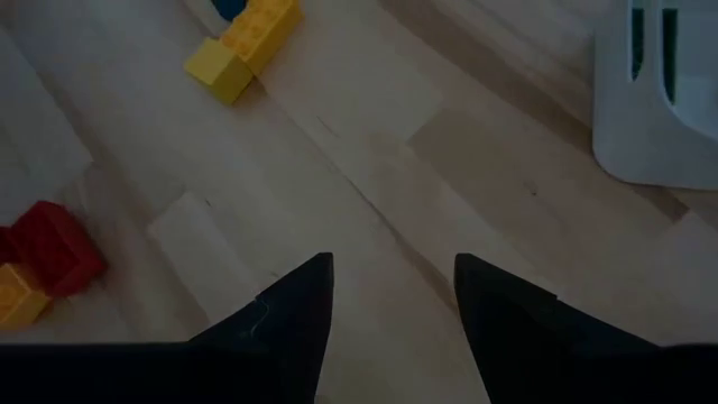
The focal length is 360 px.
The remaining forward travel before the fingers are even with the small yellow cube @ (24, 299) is 11cm.
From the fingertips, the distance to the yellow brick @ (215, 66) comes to 22cm.
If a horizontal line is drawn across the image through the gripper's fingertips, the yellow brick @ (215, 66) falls above it.
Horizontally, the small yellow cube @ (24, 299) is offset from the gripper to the left.
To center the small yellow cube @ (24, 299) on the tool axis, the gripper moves 24cm left and 9cm down.
